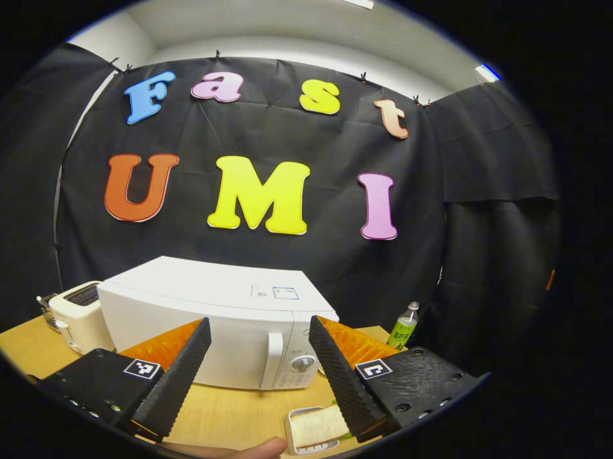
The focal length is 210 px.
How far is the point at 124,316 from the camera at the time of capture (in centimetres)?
19.0

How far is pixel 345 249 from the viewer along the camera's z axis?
0.731 m

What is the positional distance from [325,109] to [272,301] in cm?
84.9

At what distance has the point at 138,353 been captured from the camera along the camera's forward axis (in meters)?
0.061

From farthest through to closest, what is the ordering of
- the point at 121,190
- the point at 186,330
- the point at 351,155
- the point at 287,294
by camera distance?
1. the point at 351,155
2. the point at 121,190
3. the point at 287,294
4. the point at 186,330

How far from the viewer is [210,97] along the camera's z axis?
0.599m

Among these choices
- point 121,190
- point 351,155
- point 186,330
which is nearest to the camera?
point 186,330

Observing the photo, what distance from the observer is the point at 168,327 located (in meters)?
0.211

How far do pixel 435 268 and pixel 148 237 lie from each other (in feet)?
4.018

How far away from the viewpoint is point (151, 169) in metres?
0.540

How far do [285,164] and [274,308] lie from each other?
56.9 centimetres

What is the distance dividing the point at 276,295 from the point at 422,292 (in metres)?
0.827

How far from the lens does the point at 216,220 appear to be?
0.623 metres

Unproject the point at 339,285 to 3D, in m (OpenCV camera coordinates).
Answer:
(0.128, 0.234, 0.727)

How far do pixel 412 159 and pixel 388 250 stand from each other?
0.502 metres

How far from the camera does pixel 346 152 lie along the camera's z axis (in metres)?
0.752

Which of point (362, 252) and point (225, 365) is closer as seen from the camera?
point (225, 365)

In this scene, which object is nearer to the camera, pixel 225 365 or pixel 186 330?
pixel 186 330

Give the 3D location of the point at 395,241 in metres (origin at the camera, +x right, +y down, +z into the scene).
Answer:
(0.374, 0.056, 0.794)

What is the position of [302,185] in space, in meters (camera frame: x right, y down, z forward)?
(-0.011, -0.175, 0.707)

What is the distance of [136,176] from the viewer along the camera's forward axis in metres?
0.516

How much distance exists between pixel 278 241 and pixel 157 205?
1.468ft

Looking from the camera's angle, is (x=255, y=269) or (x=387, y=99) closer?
(x=255, y=269)
